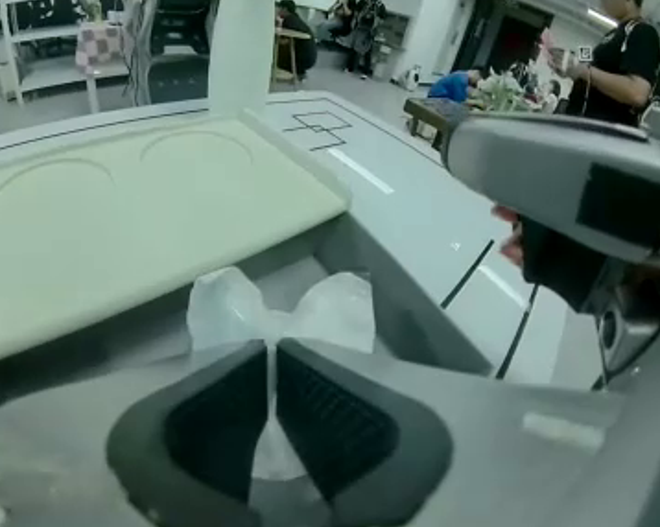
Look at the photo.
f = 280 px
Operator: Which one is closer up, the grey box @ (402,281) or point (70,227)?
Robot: Point (70,227).
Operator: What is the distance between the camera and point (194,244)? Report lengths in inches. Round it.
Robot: About 5 inches.
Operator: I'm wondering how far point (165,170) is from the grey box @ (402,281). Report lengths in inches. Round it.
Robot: About 6 inches.
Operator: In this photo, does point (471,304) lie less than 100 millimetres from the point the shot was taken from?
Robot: Nope.
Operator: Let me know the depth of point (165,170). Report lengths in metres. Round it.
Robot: About 0.15 metres.
